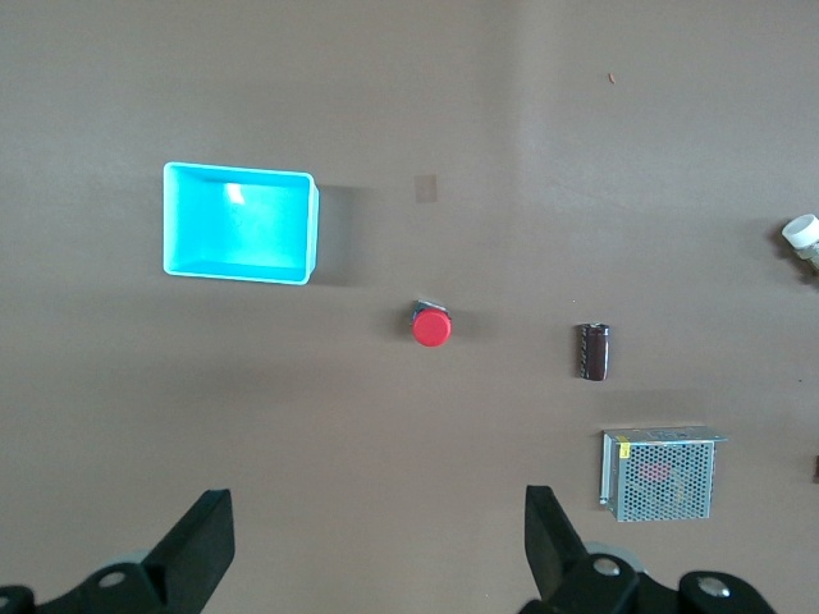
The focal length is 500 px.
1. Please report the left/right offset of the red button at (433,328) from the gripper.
Around 2.9 cm right.
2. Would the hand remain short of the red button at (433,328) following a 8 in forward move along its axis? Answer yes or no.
Yes
